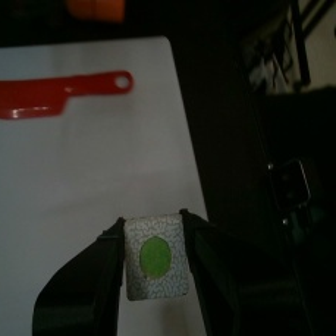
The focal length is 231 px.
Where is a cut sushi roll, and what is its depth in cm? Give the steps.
Location: (156, 260)
Edge pixels: (127, 260), (185, 254)
Size in the image = √((185 - 127)² + (260 - 254)²) = 58 px
True size ≈ 3.1 cm
Depth = focal length × true size / size in the image = 231 × 3.1 / 58 = 12.3 cm
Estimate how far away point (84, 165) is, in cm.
26.7
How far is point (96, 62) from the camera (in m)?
0.293
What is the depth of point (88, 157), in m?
0.270
